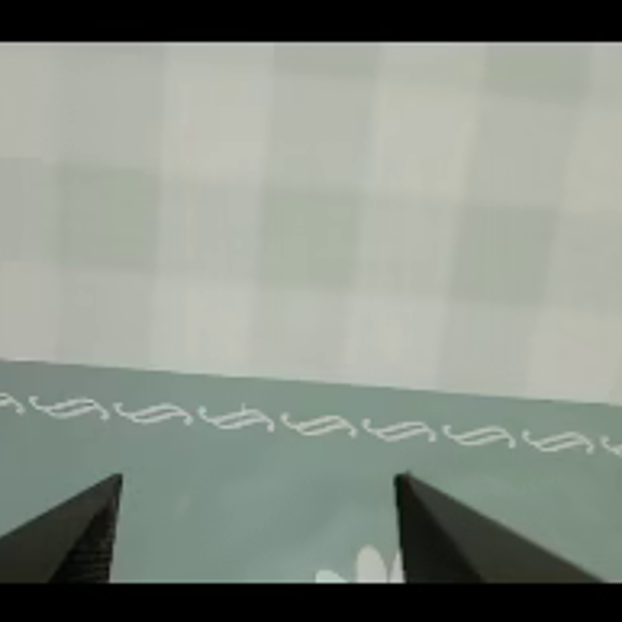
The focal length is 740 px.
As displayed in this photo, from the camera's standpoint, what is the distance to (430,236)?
311mm

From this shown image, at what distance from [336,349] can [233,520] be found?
3.61 inches

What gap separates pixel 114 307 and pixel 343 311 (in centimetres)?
9.6

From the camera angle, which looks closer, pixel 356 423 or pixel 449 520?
pixel 449 520

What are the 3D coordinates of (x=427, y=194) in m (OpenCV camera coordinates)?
(0.047, -0.047, 0.307)

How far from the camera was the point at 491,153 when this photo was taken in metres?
0.306

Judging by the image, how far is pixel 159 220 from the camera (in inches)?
11.65

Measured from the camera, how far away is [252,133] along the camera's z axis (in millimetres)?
293

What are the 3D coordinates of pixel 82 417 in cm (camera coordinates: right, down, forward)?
(-9.8, 4.6, 31.0)

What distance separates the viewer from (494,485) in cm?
34.1

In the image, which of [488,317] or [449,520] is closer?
[449,520]

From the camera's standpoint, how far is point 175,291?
11.93 inches

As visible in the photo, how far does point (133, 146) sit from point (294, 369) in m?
0.113

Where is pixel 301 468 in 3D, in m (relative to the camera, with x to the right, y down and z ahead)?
(-0.004, 0.071, 0.327)

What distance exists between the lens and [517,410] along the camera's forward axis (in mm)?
332

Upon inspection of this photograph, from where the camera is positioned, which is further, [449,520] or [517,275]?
[517,275]

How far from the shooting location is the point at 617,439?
1.110 ft

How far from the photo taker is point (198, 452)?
0.320 meters

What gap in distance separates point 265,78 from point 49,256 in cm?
11.0

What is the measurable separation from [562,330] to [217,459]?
159 millimetres

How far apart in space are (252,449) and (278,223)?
0.326 feet
